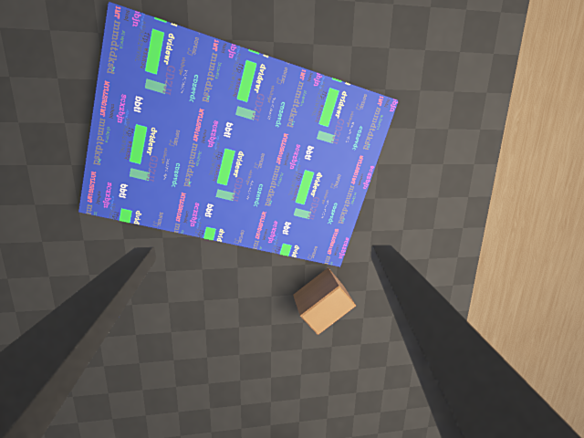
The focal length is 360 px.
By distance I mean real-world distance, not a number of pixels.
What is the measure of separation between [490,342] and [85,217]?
1.397 m

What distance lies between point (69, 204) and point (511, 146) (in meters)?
1.155

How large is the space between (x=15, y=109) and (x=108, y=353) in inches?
9.20

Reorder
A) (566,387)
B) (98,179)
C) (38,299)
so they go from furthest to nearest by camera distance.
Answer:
(566,387) > (38,299) > (98,179)

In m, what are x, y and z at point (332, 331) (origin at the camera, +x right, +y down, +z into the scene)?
(0.044, 0.122, 0.391)

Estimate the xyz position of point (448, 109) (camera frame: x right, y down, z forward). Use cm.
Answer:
(14.6, -10.2, 33.7)

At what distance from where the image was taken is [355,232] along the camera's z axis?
0.360m

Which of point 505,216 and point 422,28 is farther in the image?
point 505,216

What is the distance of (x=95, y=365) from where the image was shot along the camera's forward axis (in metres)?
0.358

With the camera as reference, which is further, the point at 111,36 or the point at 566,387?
the point at 566,387

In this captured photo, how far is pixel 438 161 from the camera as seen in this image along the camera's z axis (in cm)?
35.1

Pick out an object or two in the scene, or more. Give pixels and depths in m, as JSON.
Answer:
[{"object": "book", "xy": [227, 141], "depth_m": 0.304}, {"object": "block", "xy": [323, 301], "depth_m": 0.329}]

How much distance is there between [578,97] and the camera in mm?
1058

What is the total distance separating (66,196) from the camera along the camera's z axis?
30.6 centimetres

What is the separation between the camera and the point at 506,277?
1217mm

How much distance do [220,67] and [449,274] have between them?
1.017 feet

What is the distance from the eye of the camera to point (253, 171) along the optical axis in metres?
0.315

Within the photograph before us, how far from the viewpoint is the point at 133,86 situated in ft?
0.920
